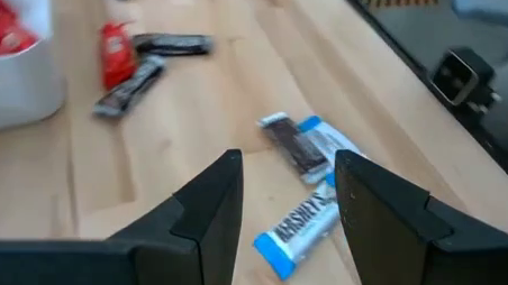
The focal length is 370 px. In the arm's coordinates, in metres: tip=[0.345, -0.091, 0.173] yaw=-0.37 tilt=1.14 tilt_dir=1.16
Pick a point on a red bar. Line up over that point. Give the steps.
Red bar: pixel (117, 53)
Where the gripper would land: below the picture
Gap right in the picture ~ -0.136 m
Gap up in the picture ~ 0.222 m
Picture right, in the arm's axes = (cos(yaw), sin(yaw)) = (cos(-0.37), sin(-0.37)) = (0.932, -0.362)
Picture up, in the arm's axes = (-sin(yaw), cos(yaw)) = (0.362, 0.932)
Move = gap right * picture right + gap up * picture up = -0.136 * (0.932, -0.362) + 0.222 * (0.362, 0.932) = (-0.046, 0.256) m
New position = tip + move = (0.345, -0.091) + (-0.046, 0.256) = (0.299, 0.165) m
Distance to move = sqrt((-0.046)**2 + 0.256**2) = 0.260 m
Lined up to begin with (within 0.02 m)? 0.260 >= 0.02, so no
